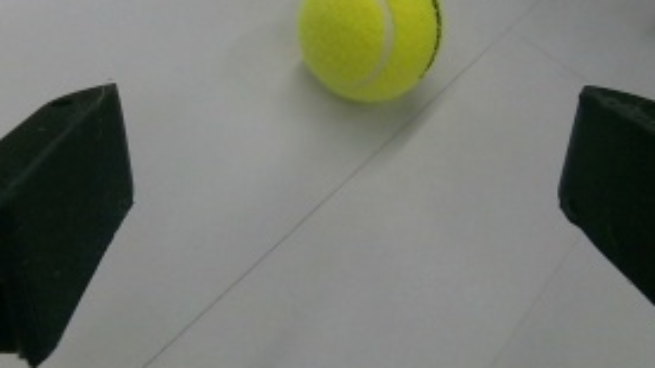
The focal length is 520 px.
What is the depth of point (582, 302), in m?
0.21
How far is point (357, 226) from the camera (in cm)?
21.7
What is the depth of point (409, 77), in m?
0.22
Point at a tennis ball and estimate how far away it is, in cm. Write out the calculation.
Location: (371, 20)
Edge pixels: (300, 26), (440, 26)
Size in pixels = 440 - 300 = 140 px
True size ≈ 6.0 cm
Depth = focal length · true size / size in pixels = 520 · 6.0 / 140 = 22.3 cm
